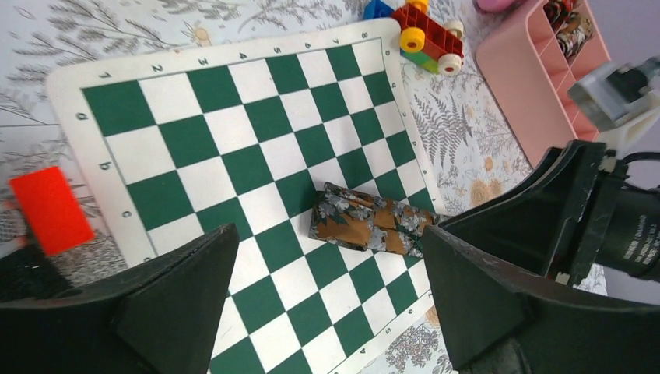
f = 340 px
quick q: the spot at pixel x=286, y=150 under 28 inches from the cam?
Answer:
Yep
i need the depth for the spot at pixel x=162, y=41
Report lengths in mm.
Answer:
Around 268 millimeters.
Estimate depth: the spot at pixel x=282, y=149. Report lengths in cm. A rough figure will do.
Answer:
31 centimeters.
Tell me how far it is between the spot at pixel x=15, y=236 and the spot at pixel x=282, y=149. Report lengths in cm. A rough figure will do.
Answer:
I get 19 centimeters.
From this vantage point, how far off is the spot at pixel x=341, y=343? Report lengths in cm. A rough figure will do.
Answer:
Close to 32 centimeters.
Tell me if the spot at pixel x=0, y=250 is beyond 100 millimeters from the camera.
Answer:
Yep
